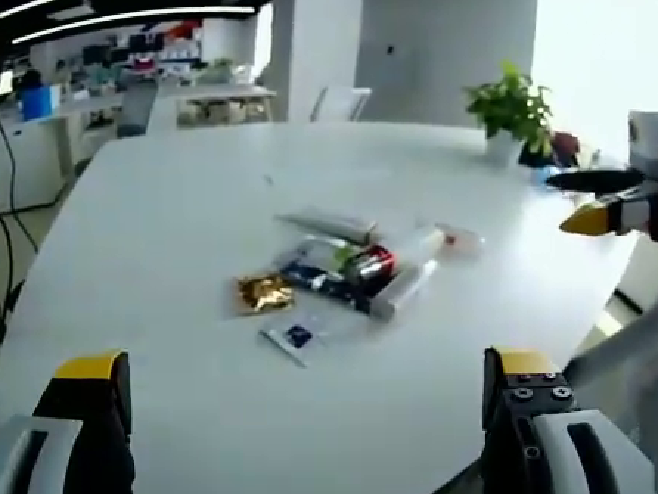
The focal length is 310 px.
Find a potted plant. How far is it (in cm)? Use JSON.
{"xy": [511, 108], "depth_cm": 84.5}
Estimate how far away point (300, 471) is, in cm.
17.2
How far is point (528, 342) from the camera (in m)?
0.269
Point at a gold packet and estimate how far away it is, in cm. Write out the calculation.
Position in the image: (261, 294)
Endpoints: (239, 297), (293, 289)
Span in pixels = √((293 − 239)² + (297 − 289)²) = 55 px
Real span ≈ 6.2 cm
Depth = focal length × real span / span in pixels = 310 × 6.2 / 55 = 34.9 cm
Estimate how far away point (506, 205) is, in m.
0.612
